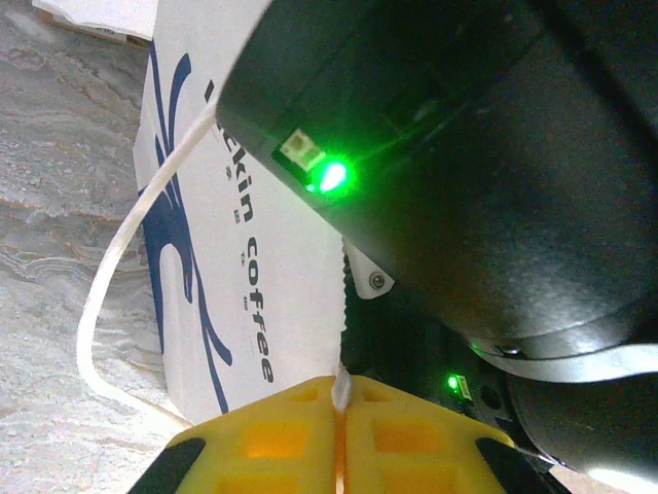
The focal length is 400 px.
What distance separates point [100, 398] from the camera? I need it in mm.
303 millimetres
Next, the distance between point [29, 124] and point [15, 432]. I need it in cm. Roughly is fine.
22 centimetres
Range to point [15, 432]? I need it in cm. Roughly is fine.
28 centimetres
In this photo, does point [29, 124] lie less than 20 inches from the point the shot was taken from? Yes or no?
Yes
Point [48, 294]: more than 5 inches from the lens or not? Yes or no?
Yes
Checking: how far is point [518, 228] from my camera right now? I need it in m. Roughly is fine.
0.04 metres
